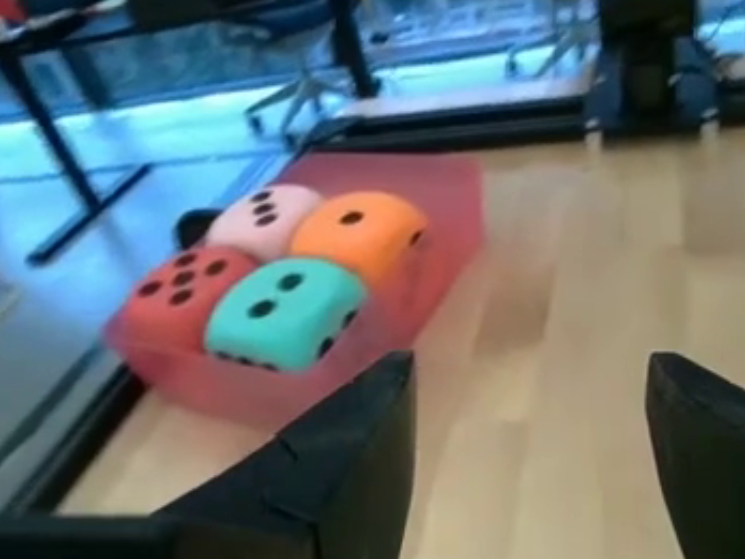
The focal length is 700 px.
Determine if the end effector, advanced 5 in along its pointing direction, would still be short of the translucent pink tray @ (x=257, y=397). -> Yes.
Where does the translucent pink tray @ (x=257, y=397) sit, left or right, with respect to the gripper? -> The answer is left.
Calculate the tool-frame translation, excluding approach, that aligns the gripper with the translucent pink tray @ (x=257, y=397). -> Move the gripper 5.3 in to the left and 6.5 in down.
